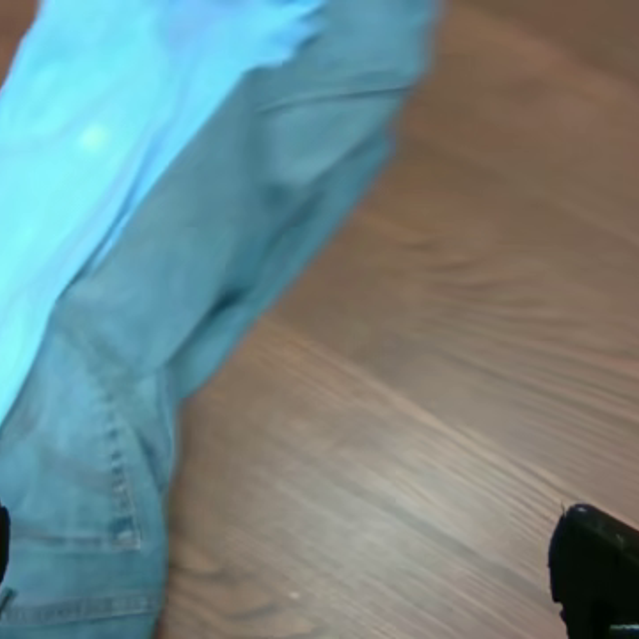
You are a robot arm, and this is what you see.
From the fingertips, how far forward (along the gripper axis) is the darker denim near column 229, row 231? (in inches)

approximately 10.5 inches

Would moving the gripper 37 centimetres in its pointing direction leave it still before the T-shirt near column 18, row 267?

no

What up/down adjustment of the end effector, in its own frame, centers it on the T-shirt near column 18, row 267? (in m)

down 0.056 metres

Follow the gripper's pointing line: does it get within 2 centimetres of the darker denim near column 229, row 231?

no

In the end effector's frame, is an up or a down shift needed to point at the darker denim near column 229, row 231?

down

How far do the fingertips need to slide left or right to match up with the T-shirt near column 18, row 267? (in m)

left 0.167 metres

